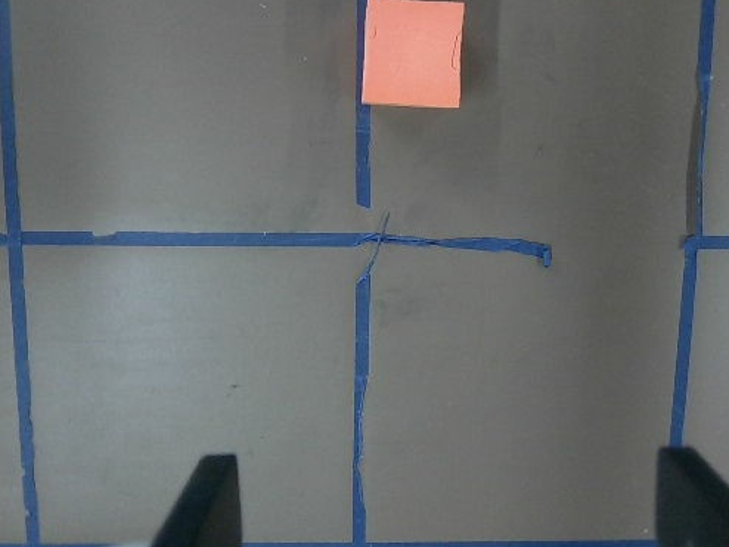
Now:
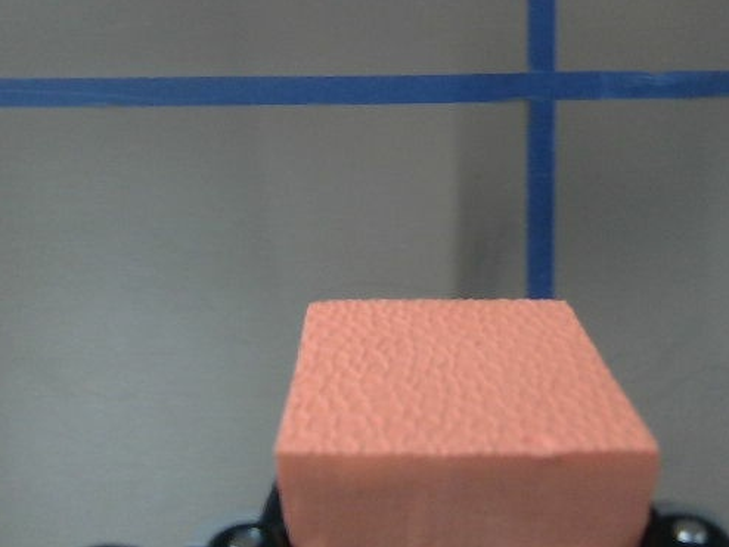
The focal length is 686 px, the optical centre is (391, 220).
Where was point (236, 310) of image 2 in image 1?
[202, 9]
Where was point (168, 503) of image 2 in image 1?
[165, 119]
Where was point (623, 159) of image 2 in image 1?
out of view
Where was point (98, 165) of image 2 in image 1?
out of view
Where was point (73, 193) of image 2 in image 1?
out of view
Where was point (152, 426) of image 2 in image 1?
[156, 74]
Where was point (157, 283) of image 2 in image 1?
out of view
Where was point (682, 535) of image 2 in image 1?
on the gripper
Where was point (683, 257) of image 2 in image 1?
out of view
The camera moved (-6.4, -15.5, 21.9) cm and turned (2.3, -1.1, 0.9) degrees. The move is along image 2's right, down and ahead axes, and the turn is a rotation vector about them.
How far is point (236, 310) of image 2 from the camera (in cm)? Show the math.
Same point in image 1: (202, 9)
Lens distortion: small
Without the rotation = (202, 9) rotated by (-2.3, 1.1, -0.9) degrees = (215, 43)
Shift in y = 43 - 310 = -267 px
Pixels from centre = 43 - 220 = -177 px
Depth = (focal length · move down - pixels from centre · move ahead) / shift = (686 · (-15.5) - (-177) · 21.9) / (-267) = (-10633 - (-3876.3)) / (-267) = -6756.7 / (-267) = 25.3 cm
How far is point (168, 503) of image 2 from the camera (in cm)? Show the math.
Same point in image 1: (165, 119)
Lens distortion: small
Without the rotation = (165, 119) rotated by (-2.3, 1.1, -0.9) degrees = (179, 151)
Shift in y = 151 - 503 = -352 px
Pixels from centre = 151 - 220 = -69 px
Depth = (focal length · move down - pixels from centre · move ahead) / shift = (686 · (-15.5) - (-69) · 21.9) / (-352) = (-10633 - (-1511.1)) / (-352) = -9121.9 / (-352) = 25.9 cm
